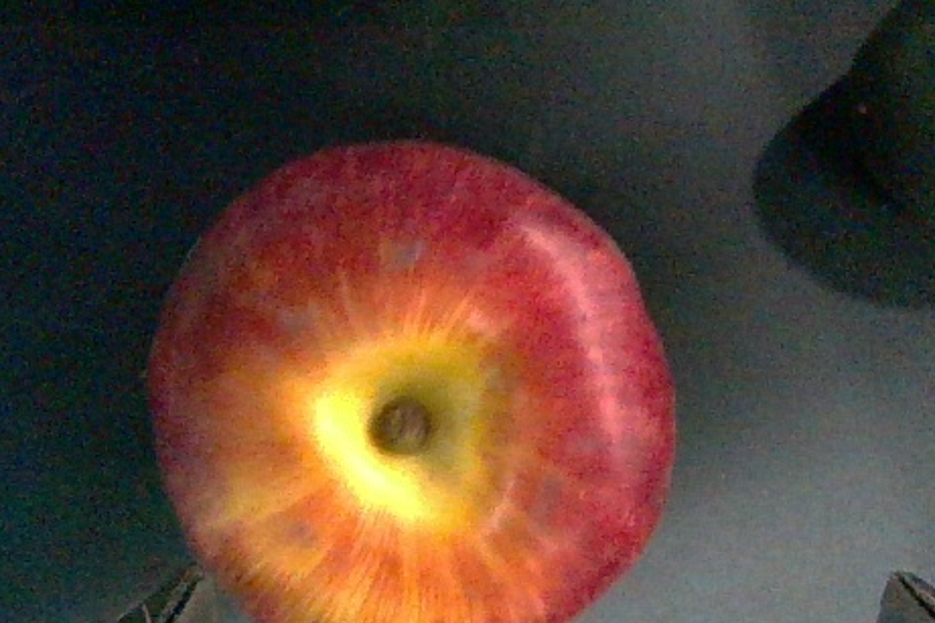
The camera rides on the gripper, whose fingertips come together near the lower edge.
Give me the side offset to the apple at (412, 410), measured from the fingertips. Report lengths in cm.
Left: 1.6 cm.
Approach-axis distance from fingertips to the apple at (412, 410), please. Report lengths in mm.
12 mm.
